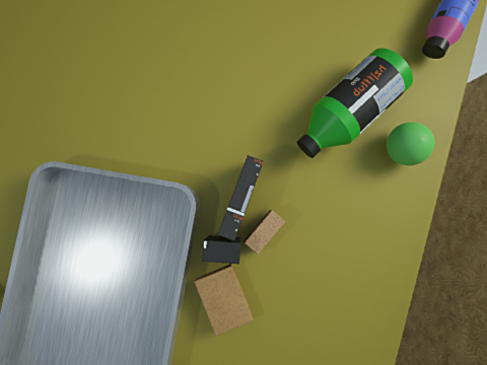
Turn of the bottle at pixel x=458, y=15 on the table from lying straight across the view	61°
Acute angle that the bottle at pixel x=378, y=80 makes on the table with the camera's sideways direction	43°
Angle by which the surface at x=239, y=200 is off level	0°
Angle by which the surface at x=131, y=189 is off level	0°
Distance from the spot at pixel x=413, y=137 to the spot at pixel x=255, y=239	23.3 cm
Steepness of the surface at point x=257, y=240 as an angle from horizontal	0°
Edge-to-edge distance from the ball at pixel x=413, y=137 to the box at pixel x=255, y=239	16.5 cm
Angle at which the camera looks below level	86°
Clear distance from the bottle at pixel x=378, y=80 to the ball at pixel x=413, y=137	2.6 cm
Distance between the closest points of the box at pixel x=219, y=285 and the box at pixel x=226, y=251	1.1 cm
